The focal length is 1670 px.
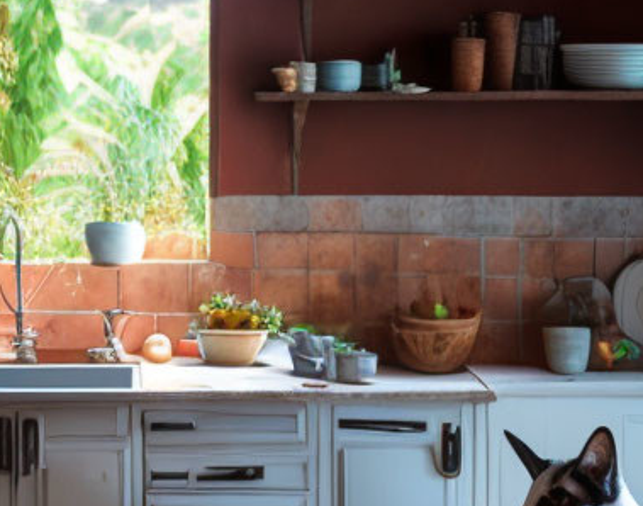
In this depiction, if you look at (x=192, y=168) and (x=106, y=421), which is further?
(x=192, y=168)

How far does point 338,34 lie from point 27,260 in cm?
126

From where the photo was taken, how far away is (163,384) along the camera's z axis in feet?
15.7

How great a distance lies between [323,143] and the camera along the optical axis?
5430 mm

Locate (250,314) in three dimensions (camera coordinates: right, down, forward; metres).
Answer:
(-0.22, 0.19, 5.16)

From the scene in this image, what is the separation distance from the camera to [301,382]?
483 cm

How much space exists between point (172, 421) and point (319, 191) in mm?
1069

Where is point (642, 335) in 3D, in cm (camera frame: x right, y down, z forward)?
(103, 26, 531)

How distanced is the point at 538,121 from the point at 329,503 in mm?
1485

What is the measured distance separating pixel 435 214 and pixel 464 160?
0.65ft

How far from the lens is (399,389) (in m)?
4.69

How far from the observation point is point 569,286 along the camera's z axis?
5.33 meters

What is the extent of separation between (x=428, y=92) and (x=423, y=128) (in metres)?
0.26

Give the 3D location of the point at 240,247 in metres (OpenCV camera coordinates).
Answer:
(-0.26, -0.02, 5.44)

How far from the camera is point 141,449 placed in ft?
15.5

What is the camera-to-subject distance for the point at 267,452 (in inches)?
186

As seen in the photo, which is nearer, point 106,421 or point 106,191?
point 106,421

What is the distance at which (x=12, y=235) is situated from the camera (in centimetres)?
565

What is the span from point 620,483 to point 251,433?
1.87m

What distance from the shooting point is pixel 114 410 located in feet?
15.5
